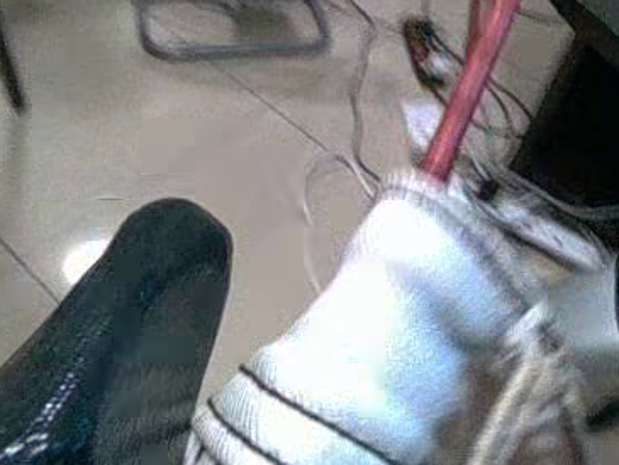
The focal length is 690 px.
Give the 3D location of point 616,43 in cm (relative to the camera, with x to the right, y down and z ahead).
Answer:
(43.8, -26.9, 92.7)

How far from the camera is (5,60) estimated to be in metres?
1.14

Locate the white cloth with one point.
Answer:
(375, 362)

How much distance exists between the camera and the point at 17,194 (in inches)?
44.77

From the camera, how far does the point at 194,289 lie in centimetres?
8.8

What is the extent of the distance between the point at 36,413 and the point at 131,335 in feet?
0.04

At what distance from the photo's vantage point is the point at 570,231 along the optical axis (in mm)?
1280

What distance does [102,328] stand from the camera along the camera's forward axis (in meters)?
0.07

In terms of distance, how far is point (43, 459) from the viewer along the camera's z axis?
68 mm

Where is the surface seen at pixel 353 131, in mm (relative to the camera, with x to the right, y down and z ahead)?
(88, -200, 1343)

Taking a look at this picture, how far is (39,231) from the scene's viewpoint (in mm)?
1115

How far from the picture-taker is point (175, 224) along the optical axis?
0.292ft
